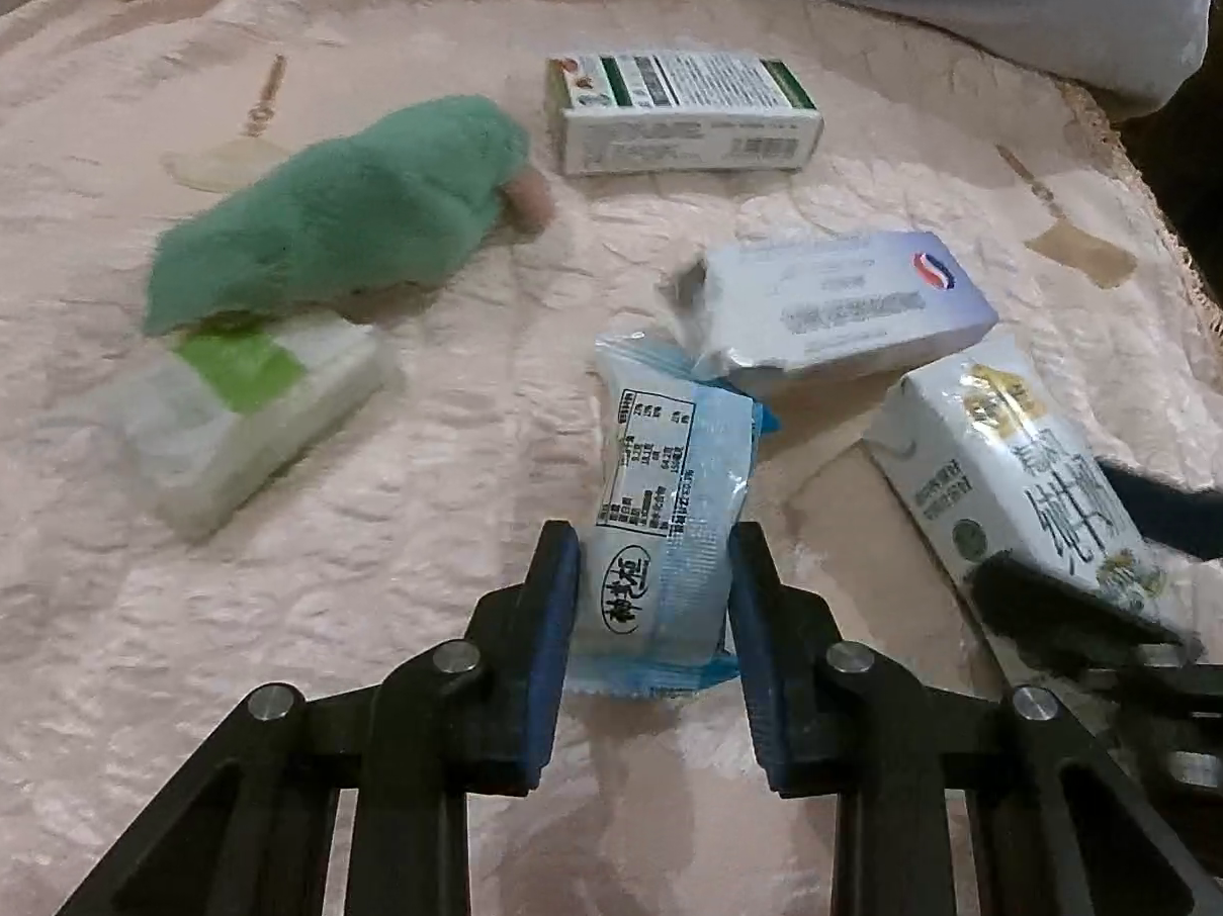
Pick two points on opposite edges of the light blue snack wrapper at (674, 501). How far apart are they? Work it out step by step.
Real span ~ 2.8 cm
Edges: (602, 496), (741, 507)
Apparent span = sqrt((741 - 602)**2 + (507 - 496)**2) = 139 px
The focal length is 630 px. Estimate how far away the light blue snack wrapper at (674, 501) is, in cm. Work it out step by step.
Distance = focal length * real span / apparent span = 630 * 2.8 / 139 = 12.7 cm
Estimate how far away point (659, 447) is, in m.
0.128
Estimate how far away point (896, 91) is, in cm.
28.5
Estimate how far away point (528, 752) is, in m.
0.069
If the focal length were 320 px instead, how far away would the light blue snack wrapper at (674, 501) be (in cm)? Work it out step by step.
Distance = focal length * real span / apparent span = 320 * 2.8 / 139 = 6.4 cm
